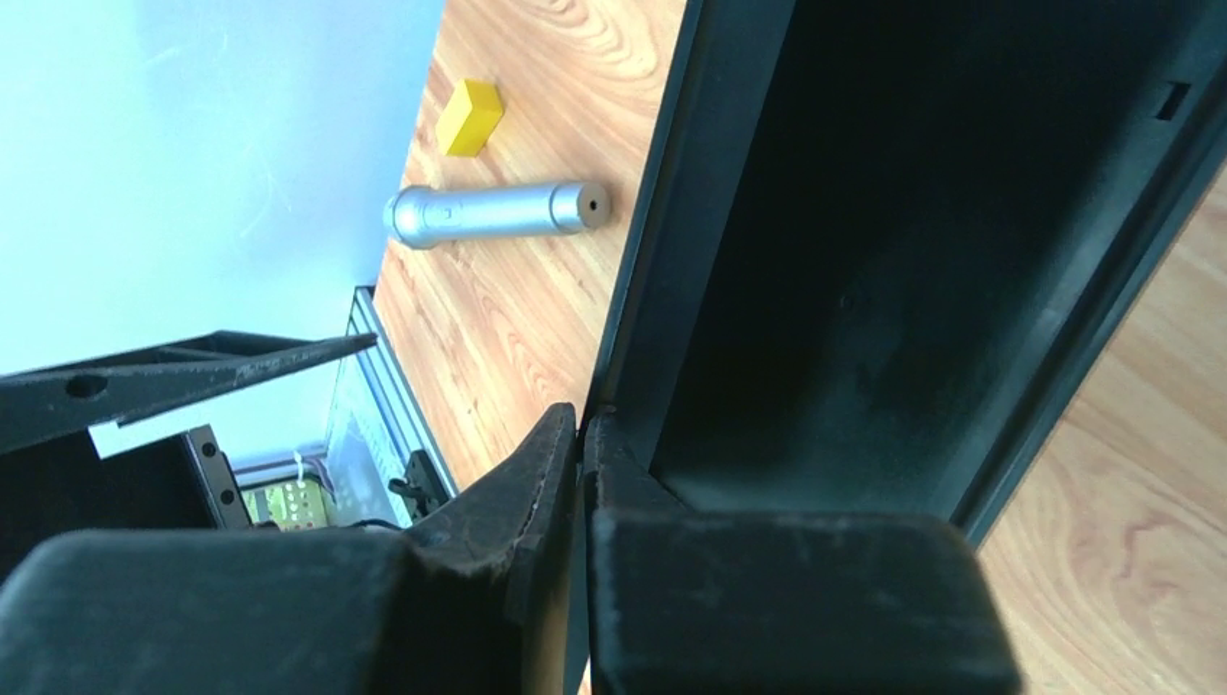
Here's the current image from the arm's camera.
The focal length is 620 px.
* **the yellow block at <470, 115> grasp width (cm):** 3.6
